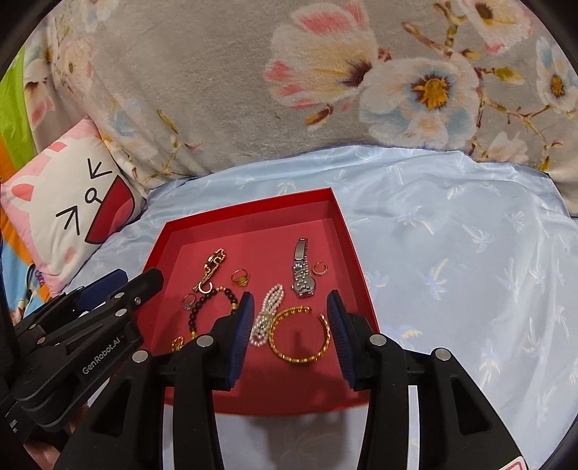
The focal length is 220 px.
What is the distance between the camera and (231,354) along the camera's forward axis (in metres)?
0.076

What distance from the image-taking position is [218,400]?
6.25 inches

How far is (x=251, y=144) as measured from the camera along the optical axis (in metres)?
0.392

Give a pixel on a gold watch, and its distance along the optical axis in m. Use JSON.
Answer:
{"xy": [213, 268], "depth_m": 0.270}

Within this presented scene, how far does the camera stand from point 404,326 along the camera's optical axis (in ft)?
0.593

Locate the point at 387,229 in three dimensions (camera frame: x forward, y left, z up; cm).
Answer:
(26.6, -12.2, 1.8)

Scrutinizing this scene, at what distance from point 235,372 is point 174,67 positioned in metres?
0.431

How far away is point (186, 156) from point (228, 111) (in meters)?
0.151

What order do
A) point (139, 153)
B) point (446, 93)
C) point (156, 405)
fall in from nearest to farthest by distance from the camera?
1. point (156, 405)
2. point (446, 93)
3. point (139, 153)

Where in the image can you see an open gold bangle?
(300, 336)

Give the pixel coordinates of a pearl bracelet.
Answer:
[268,314]

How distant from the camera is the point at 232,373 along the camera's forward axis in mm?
69

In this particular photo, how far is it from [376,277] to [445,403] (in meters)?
0.191

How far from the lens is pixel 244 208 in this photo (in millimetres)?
287

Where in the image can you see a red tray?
[343, 233]

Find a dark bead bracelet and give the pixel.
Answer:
[202,307]

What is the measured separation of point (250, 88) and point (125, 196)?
0.411 metres

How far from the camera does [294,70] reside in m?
0.262

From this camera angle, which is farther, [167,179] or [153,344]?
[167,179]

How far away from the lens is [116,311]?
0.288ft

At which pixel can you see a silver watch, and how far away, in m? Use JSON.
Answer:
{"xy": [302, 271], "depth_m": 0.243}

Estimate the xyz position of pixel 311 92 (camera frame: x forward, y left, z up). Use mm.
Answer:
(290, -32, 235)

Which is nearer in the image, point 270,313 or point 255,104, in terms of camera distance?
point 270,313
